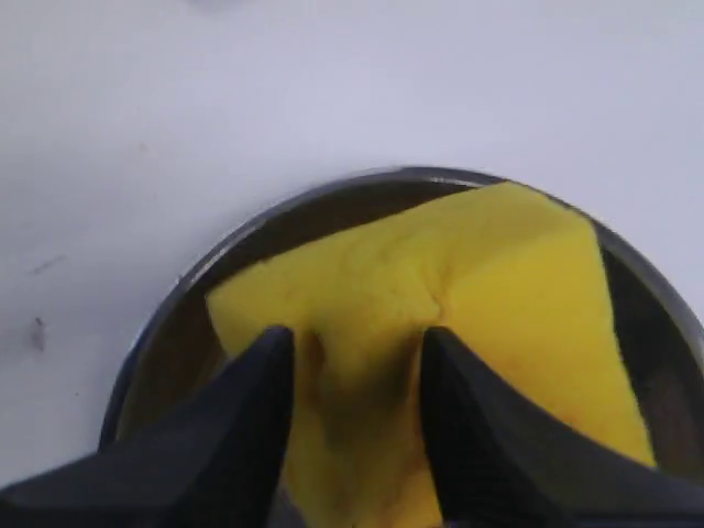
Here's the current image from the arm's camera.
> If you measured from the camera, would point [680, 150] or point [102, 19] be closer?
Closer: point [680, 150]
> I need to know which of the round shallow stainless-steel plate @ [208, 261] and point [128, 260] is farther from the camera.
Point [128, 260].
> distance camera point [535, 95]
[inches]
It's about 12.7 in away.
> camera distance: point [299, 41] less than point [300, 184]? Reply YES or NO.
NO
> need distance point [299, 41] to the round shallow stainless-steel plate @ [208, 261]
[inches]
Roughly 7.6 in.
